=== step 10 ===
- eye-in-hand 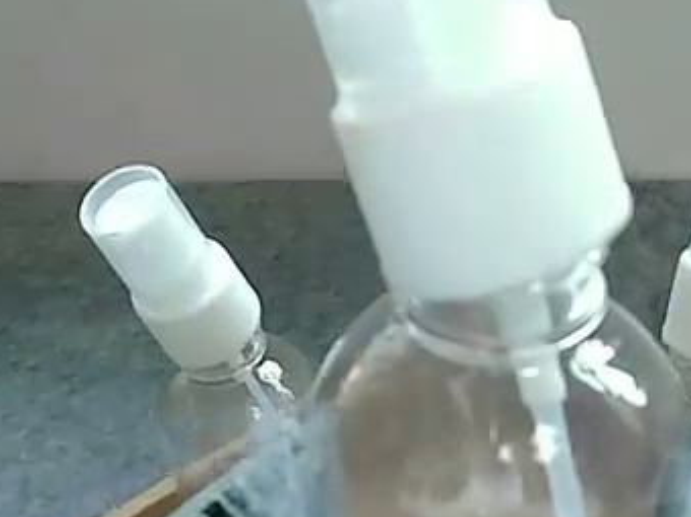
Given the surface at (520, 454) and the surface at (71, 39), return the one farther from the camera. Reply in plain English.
That's the surface at (71, 39).

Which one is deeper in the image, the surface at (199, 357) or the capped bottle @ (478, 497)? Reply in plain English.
The surface at (199, 357), I'd say.

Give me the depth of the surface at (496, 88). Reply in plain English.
Roughly 8.7 cm from the viewpoint.

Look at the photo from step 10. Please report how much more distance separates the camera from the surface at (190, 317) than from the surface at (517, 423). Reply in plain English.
9.0 cm farther.

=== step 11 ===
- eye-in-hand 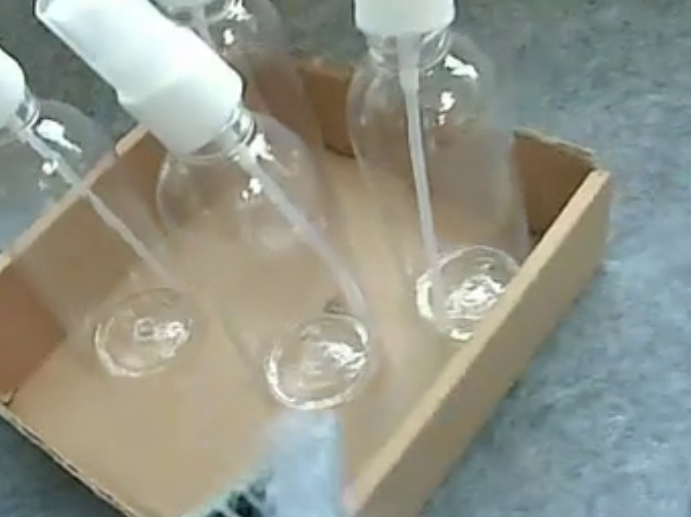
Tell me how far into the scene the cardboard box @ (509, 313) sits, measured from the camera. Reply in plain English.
23.9 cm from the camera.

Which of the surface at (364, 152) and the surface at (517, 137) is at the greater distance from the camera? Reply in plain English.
The surface at (517, 137) is deeper.

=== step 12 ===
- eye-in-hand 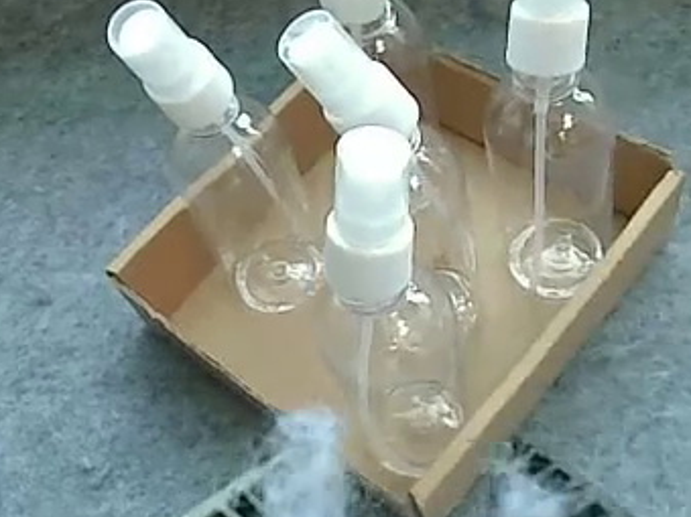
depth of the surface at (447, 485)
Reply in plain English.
The surface at (447, 485) sits about 28.7 cm away.

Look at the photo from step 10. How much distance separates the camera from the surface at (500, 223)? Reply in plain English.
I'd estimate 9.0 cm.

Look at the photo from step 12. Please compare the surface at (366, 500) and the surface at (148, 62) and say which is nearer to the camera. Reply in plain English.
The surface at (148, 62) sits closer.

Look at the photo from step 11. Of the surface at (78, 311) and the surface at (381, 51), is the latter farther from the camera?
No

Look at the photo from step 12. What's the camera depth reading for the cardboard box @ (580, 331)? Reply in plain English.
Estimated at 31.8 cm.

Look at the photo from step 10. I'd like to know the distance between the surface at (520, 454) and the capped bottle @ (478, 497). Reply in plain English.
The distance is about 0.7 cm.

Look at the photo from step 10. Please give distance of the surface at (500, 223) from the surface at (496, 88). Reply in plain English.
~1.3 cm

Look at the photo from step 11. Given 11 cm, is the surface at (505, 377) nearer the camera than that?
No

